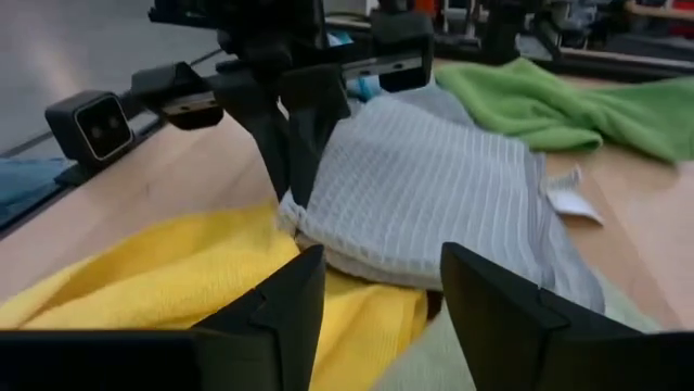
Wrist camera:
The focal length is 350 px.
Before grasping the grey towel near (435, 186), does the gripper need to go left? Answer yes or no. no
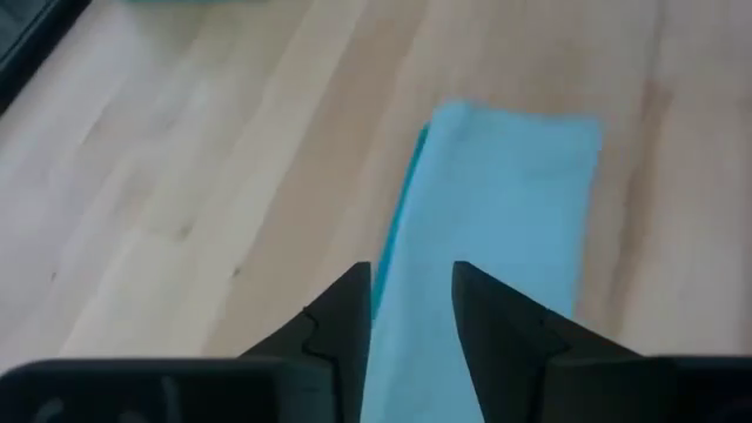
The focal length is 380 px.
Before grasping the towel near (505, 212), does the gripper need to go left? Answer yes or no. no
